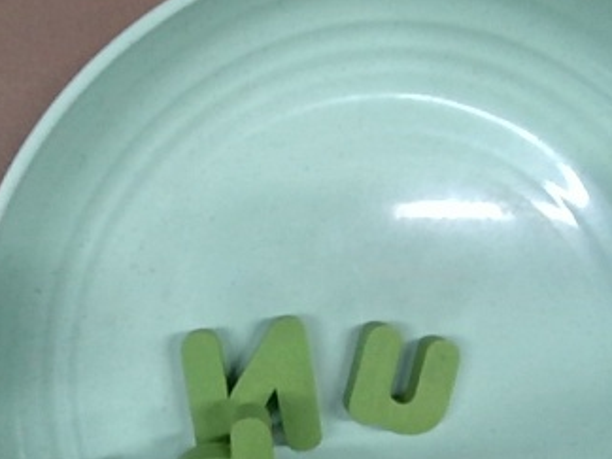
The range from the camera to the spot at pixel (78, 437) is 6.5in.
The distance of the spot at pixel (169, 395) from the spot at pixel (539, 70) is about 4.6in.
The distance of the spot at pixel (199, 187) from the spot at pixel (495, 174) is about 2.8in.
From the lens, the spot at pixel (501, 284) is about 7.2in away.
